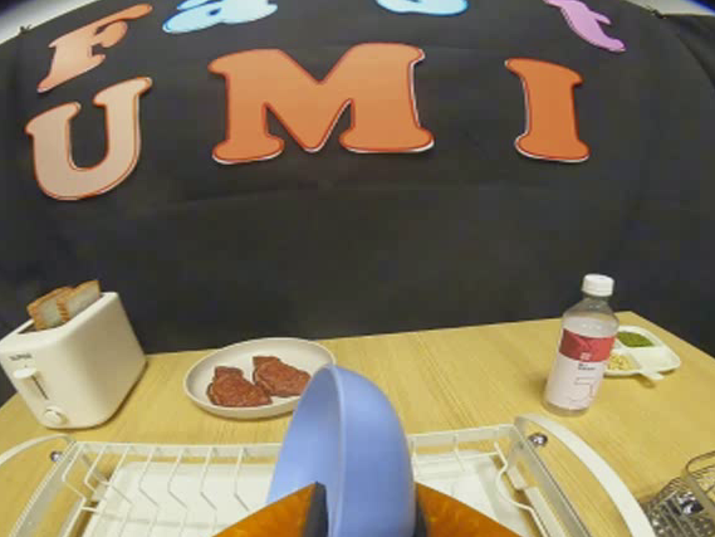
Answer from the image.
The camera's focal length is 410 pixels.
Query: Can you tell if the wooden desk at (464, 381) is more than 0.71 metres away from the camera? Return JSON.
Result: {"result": false}
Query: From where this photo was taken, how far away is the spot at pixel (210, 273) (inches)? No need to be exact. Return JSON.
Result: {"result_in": 26}
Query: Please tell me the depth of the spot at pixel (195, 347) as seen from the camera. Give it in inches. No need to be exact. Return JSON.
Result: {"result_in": 28}
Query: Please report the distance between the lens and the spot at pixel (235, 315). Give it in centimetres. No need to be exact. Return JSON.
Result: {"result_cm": 69}
